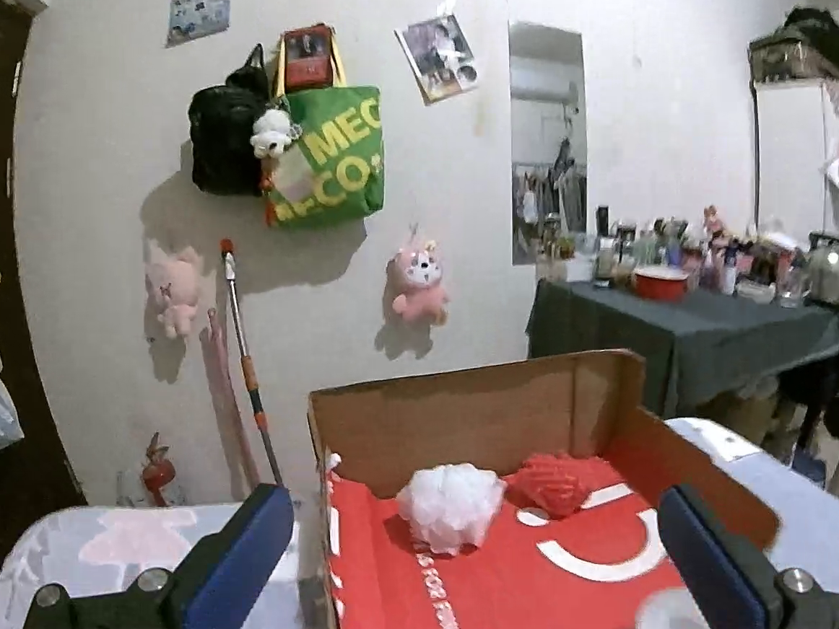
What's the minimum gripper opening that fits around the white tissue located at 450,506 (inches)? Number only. 3.2
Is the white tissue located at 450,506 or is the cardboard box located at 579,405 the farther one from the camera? cardboard box
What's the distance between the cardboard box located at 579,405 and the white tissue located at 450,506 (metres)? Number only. 0.202
